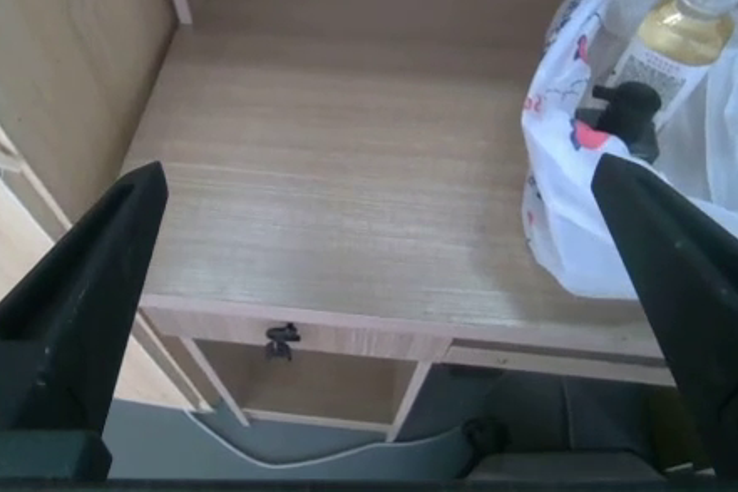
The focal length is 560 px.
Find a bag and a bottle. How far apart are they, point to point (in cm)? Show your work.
Bag: pixel (722, 163), depth ≈ 46.3 cm
Bottle: pixel (673, 49), depth ≈ 42.3 cm
Gap across the image ≈ 10.7 cm
Depth gap = 46.3 - 42.3 = 4.0 cm
Distance = √(gap across the image² + depth gap²) = √(10.7² + 4.0²) = 11.4 cm
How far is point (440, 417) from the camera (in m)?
1.082
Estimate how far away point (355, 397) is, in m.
0.996
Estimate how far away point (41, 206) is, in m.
0.452
